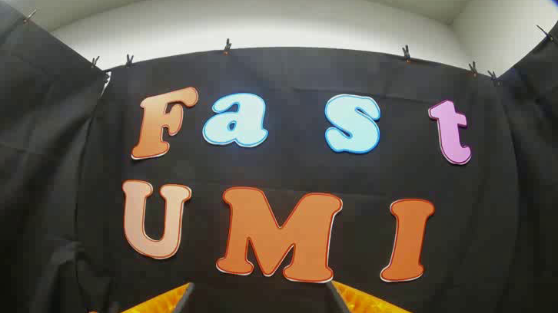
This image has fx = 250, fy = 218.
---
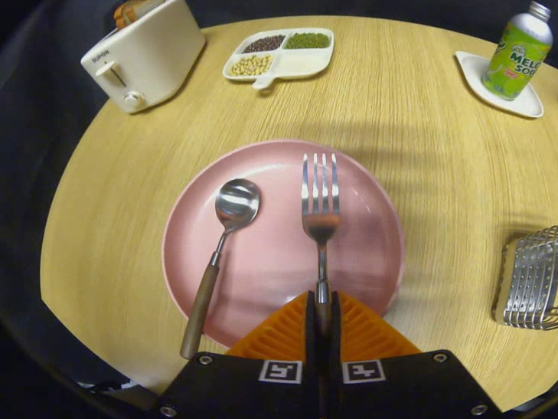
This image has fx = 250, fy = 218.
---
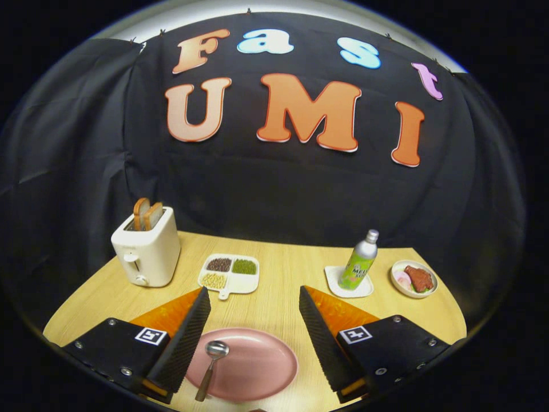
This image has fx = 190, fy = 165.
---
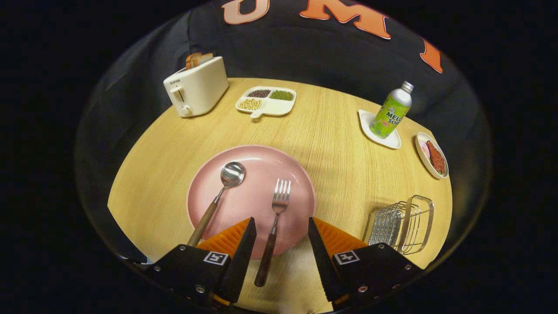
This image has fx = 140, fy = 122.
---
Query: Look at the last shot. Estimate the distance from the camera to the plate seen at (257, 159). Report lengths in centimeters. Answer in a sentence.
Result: Its depth is about 26 cm.
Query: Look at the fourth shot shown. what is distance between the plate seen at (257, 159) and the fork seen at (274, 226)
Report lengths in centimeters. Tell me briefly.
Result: ~14 cm
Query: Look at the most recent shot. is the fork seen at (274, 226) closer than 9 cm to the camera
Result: no
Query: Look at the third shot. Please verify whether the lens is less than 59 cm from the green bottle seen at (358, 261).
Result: yes
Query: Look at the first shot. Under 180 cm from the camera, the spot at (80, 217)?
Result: yes
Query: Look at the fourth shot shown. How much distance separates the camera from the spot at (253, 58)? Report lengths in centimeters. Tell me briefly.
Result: Maybe 49 cm.
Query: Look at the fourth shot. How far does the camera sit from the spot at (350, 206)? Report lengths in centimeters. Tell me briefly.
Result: About 22 cm.
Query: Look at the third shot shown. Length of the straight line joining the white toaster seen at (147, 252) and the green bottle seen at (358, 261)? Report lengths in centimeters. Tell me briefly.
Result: Roughly 47 cm.
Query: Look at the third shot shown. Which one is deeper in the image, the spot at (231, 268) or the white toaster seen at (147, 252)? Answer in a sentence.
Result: It's the spot at (231, 268).
